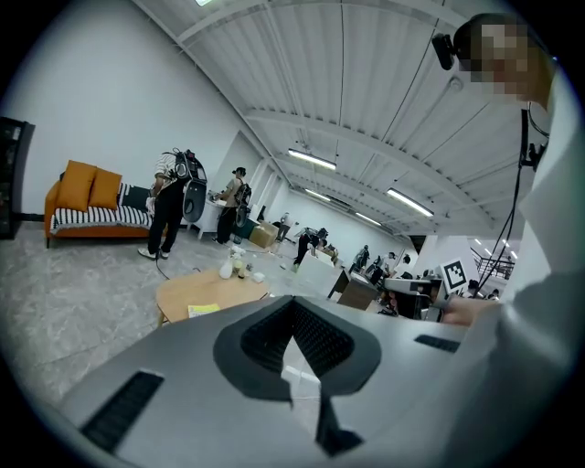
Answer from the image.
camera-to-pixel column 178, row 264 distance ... 4.9 ft.
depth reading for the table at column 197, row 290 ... 2.6 ft.
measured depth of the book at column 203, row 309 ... 2.1 ft.
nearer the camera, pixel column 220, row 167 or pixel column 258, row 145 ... Pixel column 220, row 167.
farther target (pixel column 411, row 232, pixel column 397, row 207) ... Pixel column 411, row 232.
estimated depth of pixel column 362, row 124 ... 5.5 ft.
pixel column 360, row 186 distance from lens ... 11.9 ft.
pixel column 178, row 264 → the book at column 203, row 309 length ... 4.2 ft.
